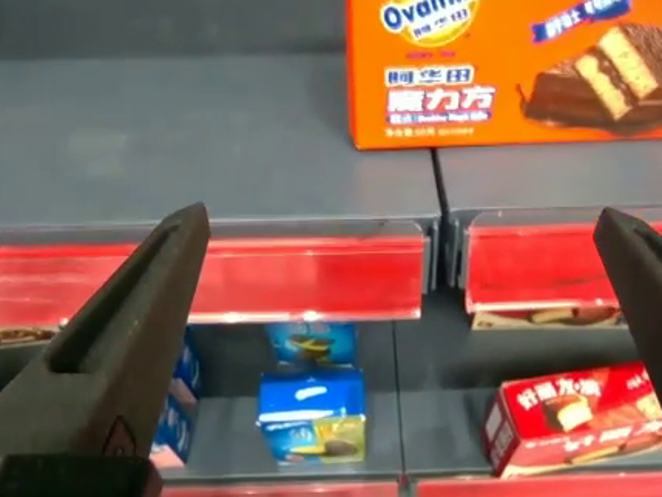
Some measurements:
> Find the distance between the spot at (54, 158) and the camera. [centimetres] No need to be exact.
27 cm
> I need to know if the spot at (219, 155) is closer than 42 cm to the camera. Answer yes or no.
Yes
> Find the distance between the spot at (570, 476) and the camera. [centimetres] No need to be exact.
52 cm
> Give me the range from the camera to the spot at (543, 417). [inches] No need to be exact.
18 in
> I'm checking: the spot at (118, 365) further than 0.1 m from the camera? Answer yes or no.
No
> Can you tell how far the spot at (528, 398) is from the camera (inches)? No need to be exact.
18 in
